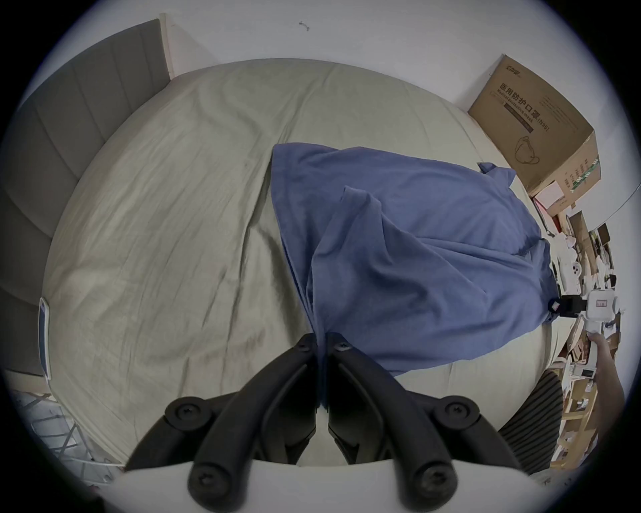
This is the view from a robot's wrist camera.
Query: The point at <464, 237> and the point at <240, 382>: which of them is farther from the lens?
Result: Farther: the point at <464, 237>
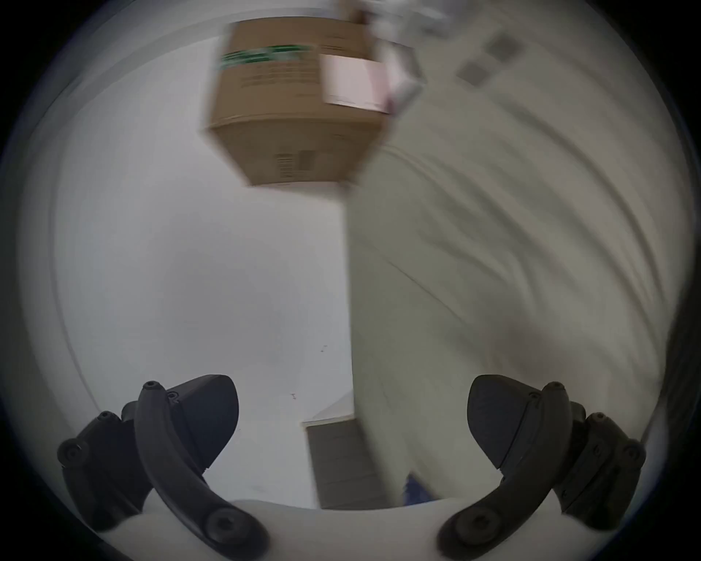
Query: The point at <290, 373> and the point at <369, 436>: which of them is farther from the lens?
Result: Farther: the point at <290, 373>
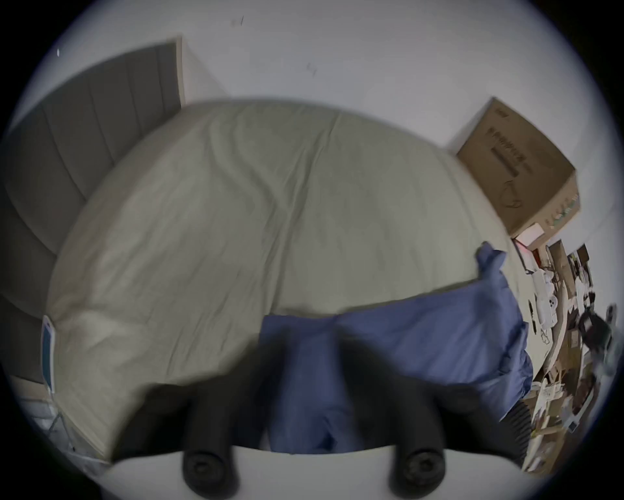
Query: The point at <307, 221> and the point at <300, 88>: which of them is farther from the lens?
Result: Farther: the point at <300, 88>
